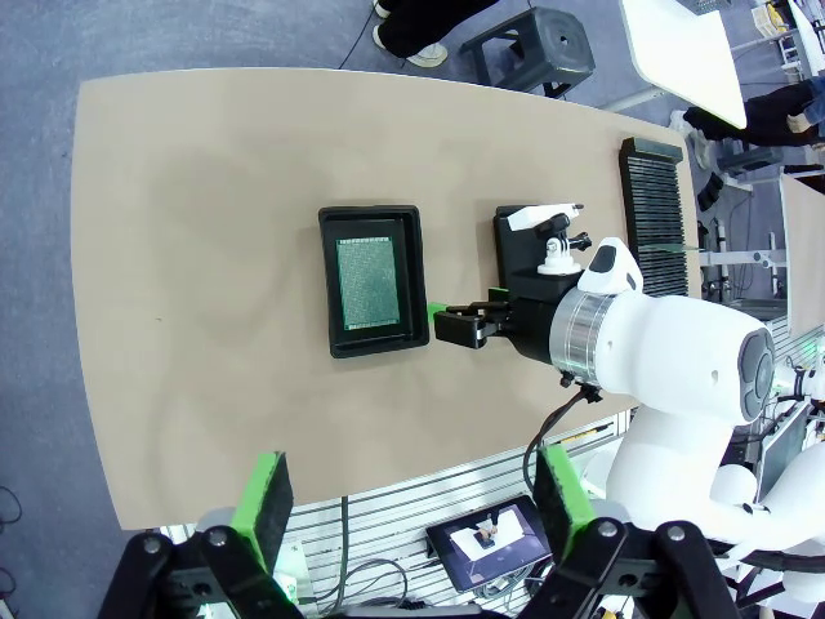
(1) I'm about to grab the tray. How wide is it?
Solution: 5.1in
(2) The tray length?
Solution: 7.5in
